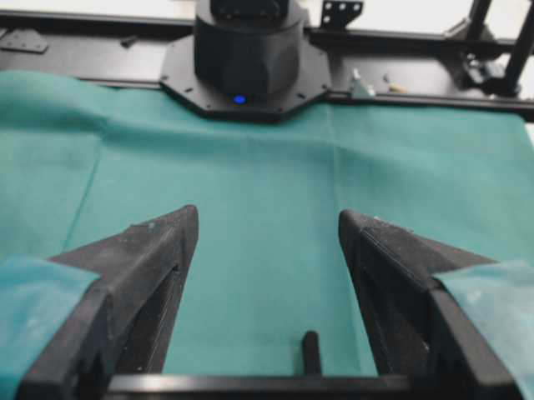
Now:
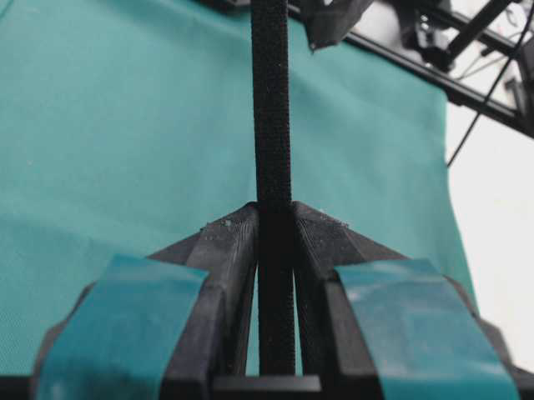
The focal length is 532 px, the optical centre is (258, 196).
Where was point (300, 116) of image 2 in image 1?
[379, 190]
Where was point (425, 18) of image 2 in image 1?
[471, 56]
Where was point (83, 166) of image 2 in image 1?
[186, 306]
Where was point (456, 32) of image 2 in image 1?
[508, 56]
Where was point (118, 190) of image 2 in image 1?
[224, 319]
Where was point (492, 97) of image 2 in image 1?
out of view
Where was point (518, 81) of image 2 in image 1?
out of view
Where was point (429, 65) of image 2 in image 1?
[493, 96]
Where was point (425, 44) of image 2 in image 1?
[480, 79]
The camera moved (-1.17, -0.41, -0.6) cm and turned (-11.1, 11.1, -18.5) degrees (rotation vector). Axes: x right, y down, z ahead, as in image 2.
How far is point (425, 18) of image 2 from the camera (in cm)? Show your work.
Match in image 1: (471, 56)
Lens distortion: small
Corrected for the turn = (471, 56) rotated by (11.1, -11.1, 18.5) degrees = (417, 14)
Shift in x = 417 - 425 = -8 px, too small to triangulate
Depth by eye ≈ 74.0 cm
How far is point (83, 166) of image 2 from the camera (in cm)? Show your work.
Match in image 1: (186, 306)
Lens distortion: small
Corrected for the turn = (186, 306) rotated by (11.1, -11.1, 18.5) degrees = (64, 159)
Shift in x = 64 - 83 = -19 px
Pixels from centre = 64 - 258 = -194 px
Depth = (focal length × move right - pixels from centre × move ahead) / shift = (532 × (-1.17) - (-194) × (-0.6)) / (-19) = (-622.44 - 116.4) / (-19) = -738.84 / (-19) = 38.9 cm
